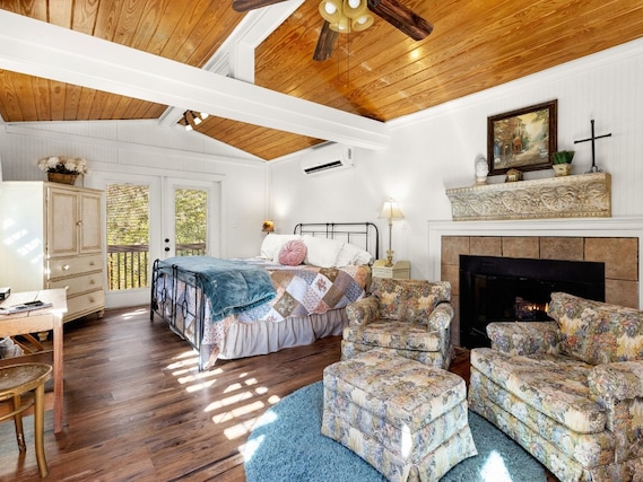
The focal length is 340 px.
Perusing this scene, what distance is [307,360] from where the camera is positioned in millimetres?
3162

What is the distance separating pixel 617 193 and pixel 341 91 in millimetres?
2682

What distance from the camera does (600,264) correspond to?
2.56 metres

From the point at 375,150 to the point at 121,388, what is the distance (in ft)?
11.9

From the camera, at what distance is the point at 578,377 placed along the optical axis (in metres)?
1.77

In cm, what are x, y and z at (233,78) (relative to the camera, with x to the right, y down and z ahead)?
(-76, -141, 299)

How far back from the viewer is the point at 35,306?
6.48 feet

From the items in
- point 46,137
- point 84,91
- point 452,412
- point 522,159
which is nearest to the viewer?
point 452,412

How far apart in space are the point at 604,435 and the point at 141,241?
576cm

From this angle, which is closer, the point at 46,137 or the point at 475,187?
the point at 475,187

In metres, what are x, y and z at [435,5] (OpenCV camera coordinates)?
(0.81, -1.68, 2.40)

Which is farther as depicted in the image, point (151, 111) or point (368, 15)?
point (151, 111)

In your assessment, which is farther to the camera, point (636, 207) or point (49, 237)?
point (49, 237)

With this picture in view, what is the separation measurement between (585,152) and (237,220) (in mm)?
5185

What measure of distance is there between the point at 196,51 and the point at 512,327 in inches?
141

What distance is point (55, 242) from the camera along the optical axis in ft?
13.1

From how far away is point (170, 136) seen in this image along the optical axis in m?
5.62

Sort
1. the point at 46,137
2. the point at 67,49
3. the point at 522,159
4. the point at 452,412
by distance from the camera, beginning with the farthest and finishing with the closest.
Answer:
the point at 46,137 → the point at 522,159 → the point at 67,49 → the point at 452,412

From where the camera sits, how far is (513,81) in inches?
117

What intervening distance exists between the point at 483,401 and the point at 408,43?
8.94ft

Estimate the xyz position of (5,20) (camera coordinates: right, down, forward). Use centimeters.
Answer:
(-178, -124, 198)

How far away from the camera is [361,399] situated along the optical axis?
170cm

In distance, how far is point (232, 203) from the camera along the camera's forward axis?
6255mm
